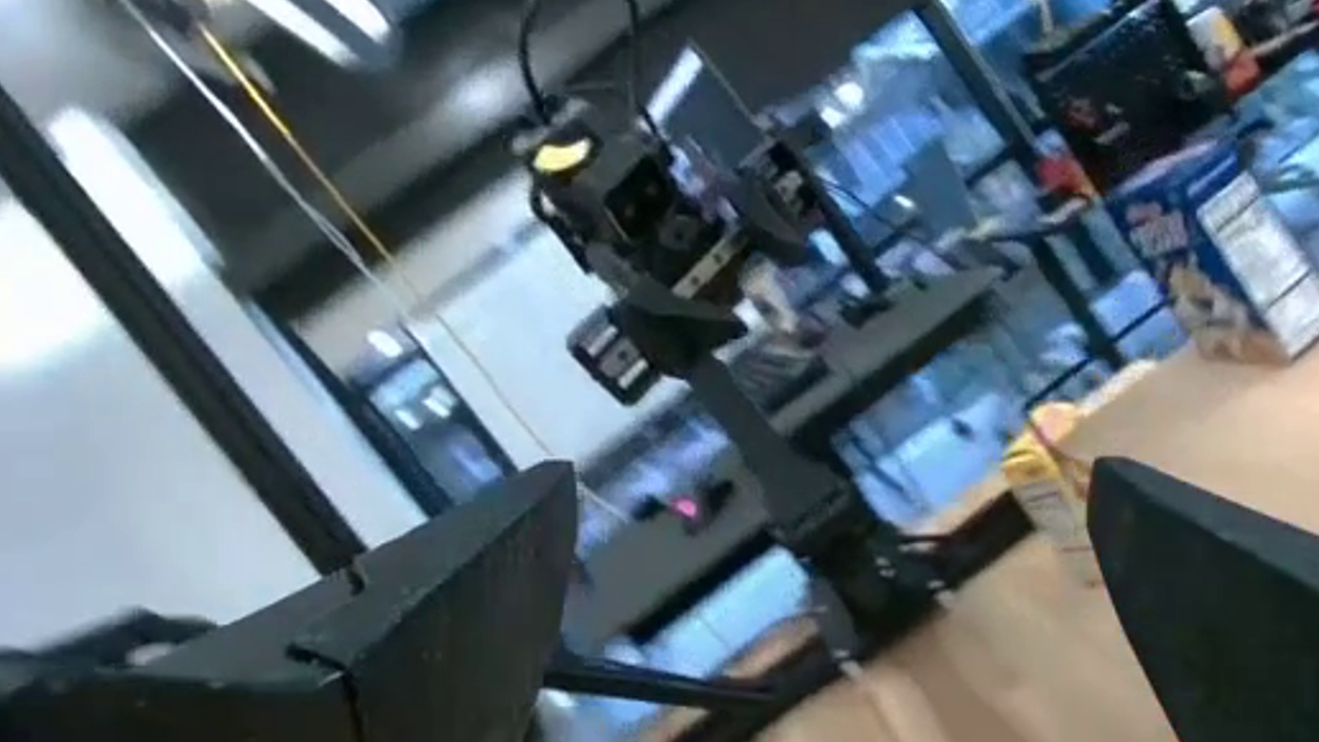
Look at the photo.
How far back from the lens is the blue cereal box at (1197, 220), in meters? 0.434 m
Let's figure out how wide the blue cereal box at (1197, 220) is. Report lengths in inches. 2.9 in
